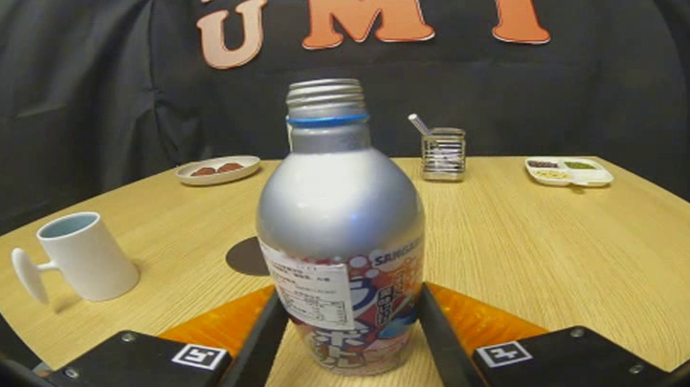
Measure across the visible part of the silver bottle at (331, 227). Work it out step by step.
Real size ≈ 6.3 cm
Edges: (256, 227), (424, 227)
Size in pixels = 424 - 256 = 168 px
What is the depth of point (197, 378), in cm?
6.2
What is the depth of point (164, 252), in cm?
33.4
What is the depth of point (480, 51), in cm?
70.3
